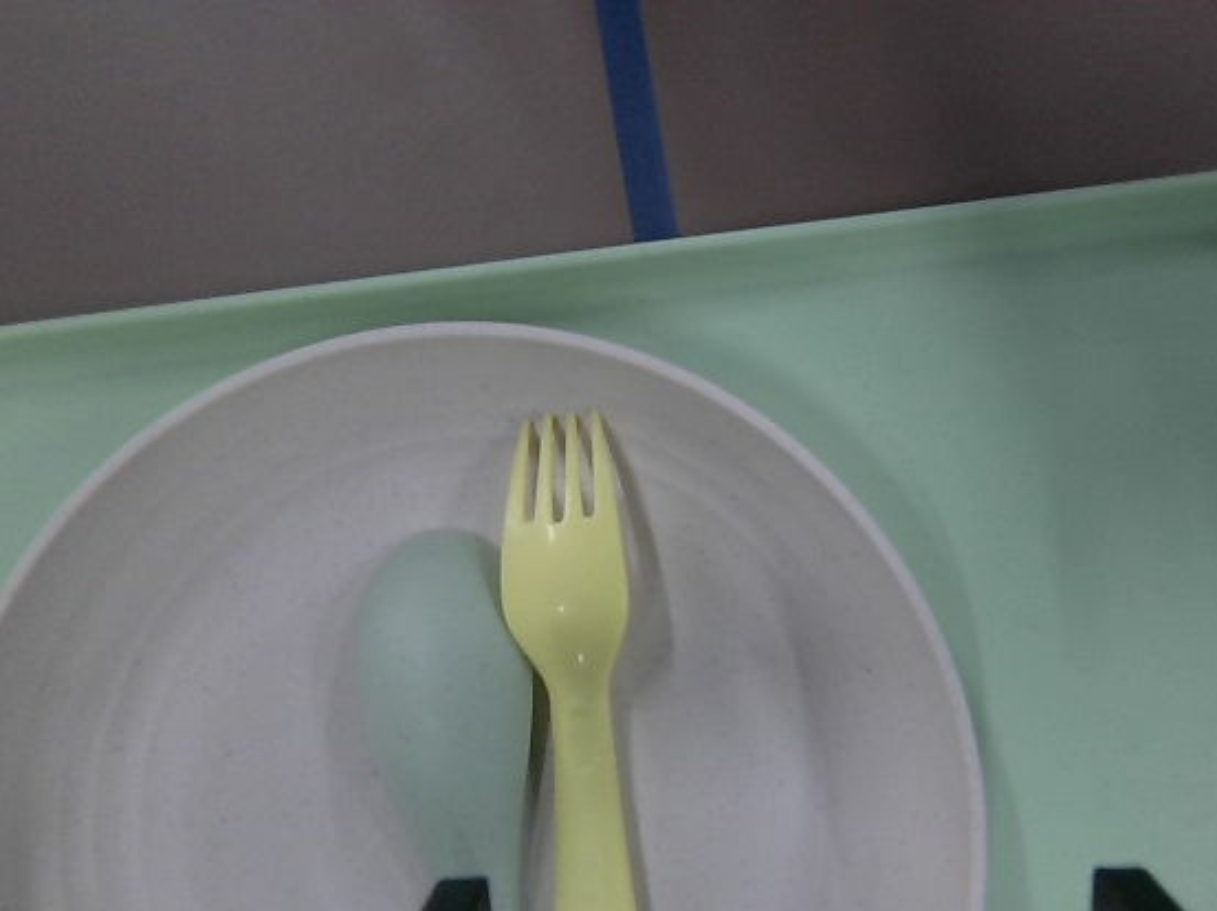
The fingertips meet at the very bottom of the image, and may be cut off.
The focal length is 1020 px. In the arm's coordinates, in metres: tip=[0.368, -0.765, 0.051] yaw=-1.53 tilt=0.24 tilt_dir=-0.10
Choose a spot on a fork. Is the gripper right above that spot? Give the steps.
Fork: at (564, 588)
Going straight down, the gripper lands at: (761, 845)
Offset right in the image ≈ -0.038 m
Offset up in the image ≈ 0.053 m
Image right, in the arm's axes = (cos(yaw), sin(yaw)) = (cos(-1.53), sin(-1.53)) = (0.041, -0.999)
Image up, in the arm's axes = (-sin(yaw), cos(yaw)) = (0.999, 0.041)
Move = offset right × image right + offset up × image up = -0.038 × (0.041, -0.999) + 0.053 × (0.999, 0.041) = (0.051, 0.040) m
Goal = tip + move = (0.368, -0.765) + (0.051, 0.040) = (0.419, -0.725) m
Distance to move = √(0.051² + 0.040²) = 0.065 m
Lined up (within 0.02 m)? 0.065 ≥ 0.02, so no
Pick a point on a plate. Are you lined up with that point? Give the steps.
Plate: at (212, 874)
Going straight down, the gripper lands at: (761, 845)
Offset right in the image ≈ -0.112 m
Offset up in the image ≈ -0.003 m
Image right, in the arm's axes = (cos(yaw), sin(yaw)) = (cos(-1.53), sin(-1.53)) = (0.041, -0.999)
Image up, in the arm's axes = (-sin(yaw), cos(yaw)) = (0.999, 0.041)
Move = offset right × image right + offset up × image up = -0.112 × (0.041, -0.999) + (-0.003) × (0.999, 0.041) = (-0.008, 0.112) m
Goal = tip + move = (0.368, -0.765) + (-0.008, 0.112) = (0.360, -0.653) m
Distance to move = √((-0.008)² + 0.112²) = 0.112 m
Lined up (within 0.02 m)? 0.112 ≥ 0.02, so no
